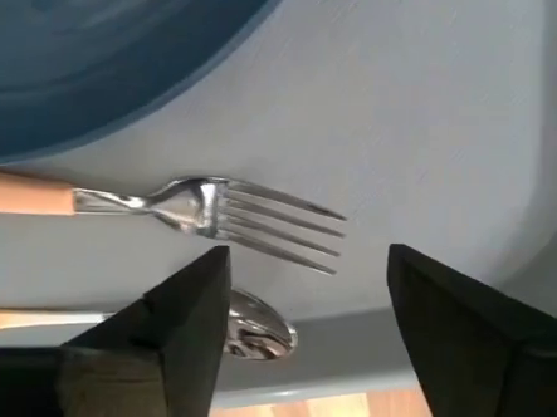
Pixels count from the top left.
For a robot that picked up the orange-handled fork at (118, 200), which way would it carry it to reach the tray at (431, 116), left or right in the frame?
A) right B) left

A)

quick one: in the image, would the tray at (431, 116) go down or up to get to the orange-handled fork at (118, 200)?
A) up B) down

B)

